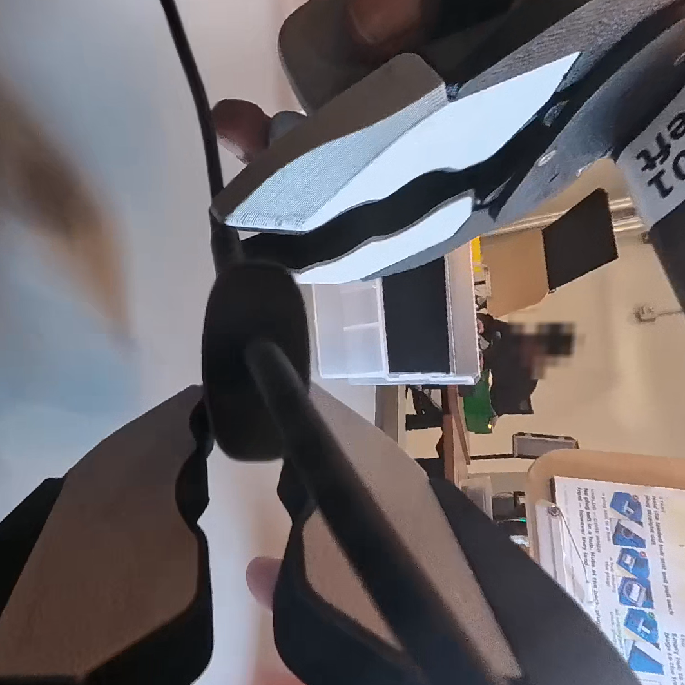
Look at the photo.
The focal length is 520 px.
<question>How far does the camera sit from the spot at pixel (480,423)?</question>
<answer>2295 millimeters</answer>
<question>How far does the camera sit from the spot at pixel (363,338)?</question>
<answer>355 millimeters</answer>
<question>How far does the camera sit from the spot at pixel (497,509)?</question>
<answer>2709 millimeters</answer>
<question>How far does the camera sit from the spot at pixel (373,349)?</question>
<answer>352 millimeters</answer>
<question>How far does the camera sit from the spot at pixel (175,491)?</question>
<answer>84 millimeters</answer>
